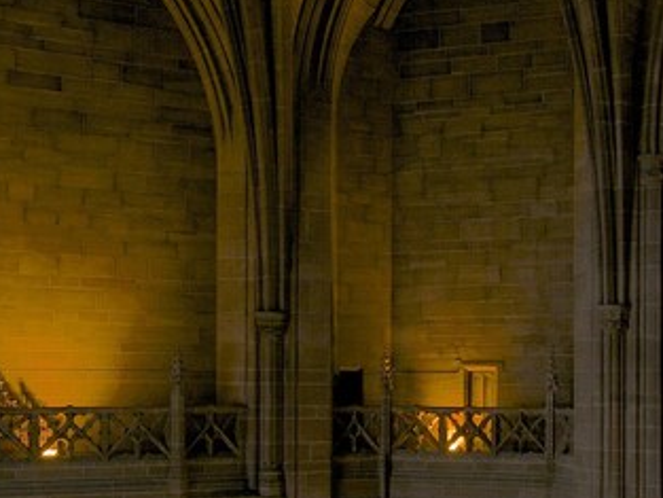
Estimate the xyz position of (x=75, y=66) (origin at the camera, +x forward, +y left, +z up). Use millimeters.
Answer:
(15888, 2421, 1751)

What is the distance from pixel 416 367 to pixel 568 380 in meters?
1.73

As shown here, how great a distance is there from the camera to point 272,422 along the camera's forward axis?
14.6 metres

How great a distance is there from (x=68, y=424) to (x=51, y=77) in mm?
3471

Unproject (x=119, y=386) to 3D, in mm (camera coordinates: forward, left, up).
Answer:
(15985, 1976, -1289)

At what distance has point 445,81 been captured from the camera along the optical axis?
1596cm

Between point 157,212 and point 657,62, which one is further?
point 157,212

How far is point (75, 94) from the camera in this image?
1588 cm

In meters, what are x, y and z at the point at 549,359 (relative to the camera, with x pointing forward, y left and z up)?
(14.72, -1.98, -1.00)

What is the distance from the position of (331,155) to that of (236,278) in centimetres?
146

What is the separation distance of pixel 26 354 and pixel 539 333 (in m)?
4.78

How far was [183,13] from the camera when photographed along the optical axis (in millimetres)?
15141

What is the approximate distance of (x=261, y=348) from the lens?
1464 centimetres

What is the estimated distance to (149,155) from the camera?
16.1 metres

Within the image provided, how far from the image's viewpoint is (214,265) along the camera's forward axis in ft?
53.7

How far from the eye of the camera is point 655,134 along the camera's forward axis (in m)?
12.5

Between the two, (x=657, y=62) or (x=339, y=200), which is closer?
(x=657, y=62)

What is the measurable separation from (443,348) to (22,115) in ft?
15.0

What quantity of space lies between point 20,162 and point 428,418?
4539 mm

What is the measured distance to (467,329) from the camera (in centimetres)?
1586
